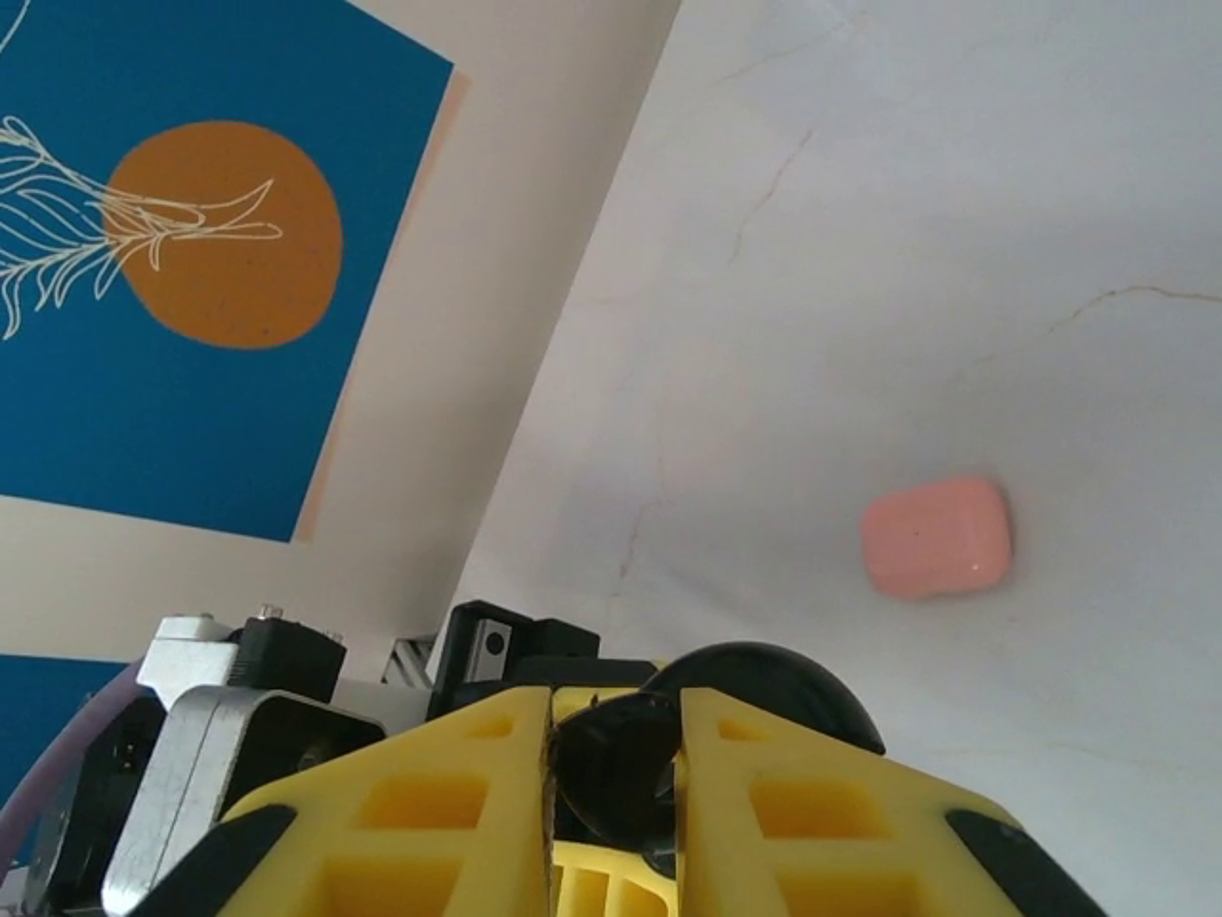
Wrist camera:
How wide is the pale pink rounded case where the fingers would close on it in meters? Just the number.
0.057
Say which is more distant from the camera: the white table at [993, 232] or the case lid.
white table
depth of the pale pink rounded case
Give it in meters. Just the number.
0.291
